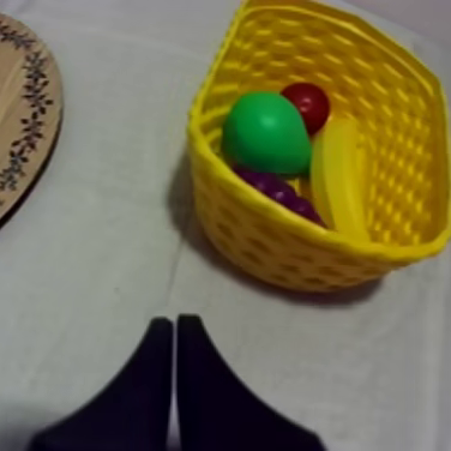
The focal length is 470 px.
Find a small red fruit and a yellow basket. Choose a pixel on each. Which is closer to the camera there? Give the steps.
Small red fruit: pixel (306, 106), depth ≈ 36.7 cm
Yellow basket: pixel (281, 246), depth ≈ 26.2 cm
Comparison: 26.2 < 36.7
Closer to the camera: yellow basket
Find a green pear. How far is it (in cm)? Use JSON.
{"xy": [264, 133], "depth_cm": 32.6}
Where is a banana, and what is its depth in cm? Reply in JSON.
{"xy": [338, 174], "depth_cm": 35.0}
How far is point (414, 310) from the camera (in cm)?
34.1
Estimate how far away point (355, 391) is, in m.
0.302
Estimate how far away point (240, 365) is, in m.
0.297
